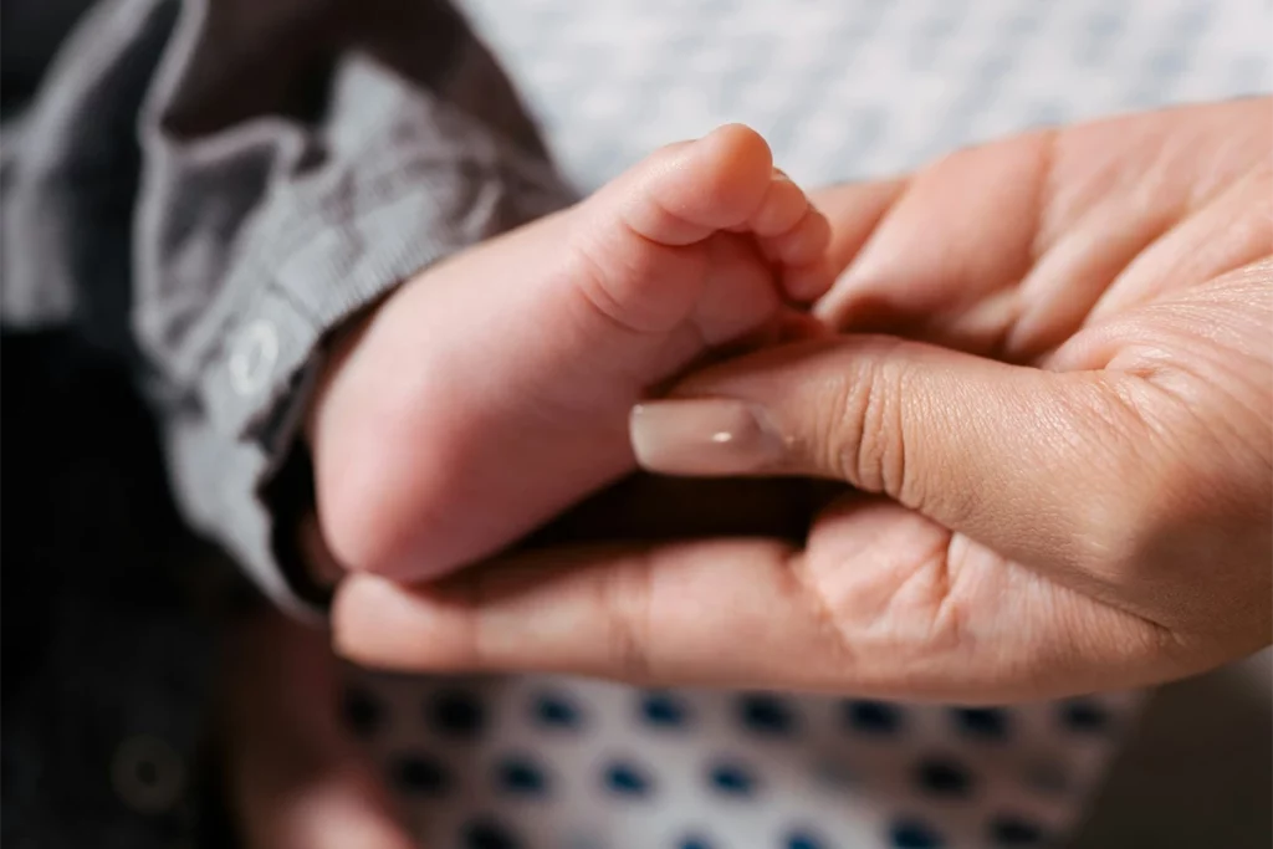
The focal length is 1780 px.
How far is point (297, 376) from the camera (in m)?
0.203
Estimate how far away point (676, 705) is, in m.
0.237
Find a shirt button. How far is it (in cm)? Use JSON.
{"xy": [148, 775], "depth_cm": 24.0}
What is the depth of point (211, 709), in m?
0.254
